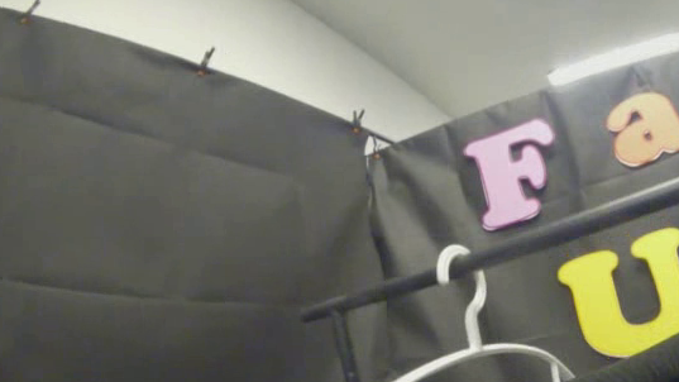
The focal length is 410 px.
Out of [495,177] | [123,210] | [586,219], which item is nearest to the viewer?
[586,219]

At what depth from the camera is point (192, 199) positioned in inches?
34.90

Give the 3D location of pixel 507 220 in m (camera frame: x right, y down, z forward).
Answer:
(0.439, 0.086, 0.993)

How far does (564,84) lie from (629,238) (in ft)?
1.987

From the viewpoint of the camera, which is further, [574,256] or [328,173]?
[328,173]

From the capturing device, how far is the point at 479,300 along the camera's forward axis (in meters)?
0.305

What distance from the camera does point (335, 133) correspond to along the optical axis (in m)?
1.379

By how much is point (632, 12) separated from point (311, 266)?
2552 mm

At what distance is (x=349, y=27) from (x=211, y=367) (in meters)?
2.296

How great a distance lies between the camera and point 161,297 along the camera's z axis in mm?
713

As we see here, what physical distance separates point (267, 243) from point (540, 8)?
2.236 metres

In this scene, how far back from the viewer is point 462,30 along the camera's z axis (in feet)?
7.615

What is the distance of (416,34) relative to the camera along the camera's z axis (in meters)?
2.396

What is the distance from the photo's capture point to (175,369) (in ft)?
2.119

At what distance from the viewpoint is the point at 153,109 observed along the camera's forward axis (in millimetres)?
940

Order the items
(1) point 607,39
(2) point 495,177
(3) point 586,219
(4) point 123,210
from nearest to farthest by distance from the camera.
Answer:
(3) point 586,219
(4) point 123,210
(2) point 495,177
(1) point 607,39

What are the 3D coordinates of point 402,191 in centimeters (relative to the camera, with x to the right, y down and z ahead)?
(19.8, 0.2, 126.2)

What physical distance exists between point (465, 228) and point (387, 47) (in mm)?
1874

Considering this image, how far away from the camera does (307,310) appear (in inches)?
17.52

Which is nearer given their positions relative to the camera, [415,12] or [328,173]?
[328,173]

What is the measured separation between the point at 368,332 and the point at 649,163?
2.952ft

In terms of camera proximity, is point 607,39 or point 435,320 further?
point 607,39

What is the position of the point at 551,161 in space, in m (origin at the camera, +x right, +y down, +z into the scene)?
(0.581, -0.106, 1.010)
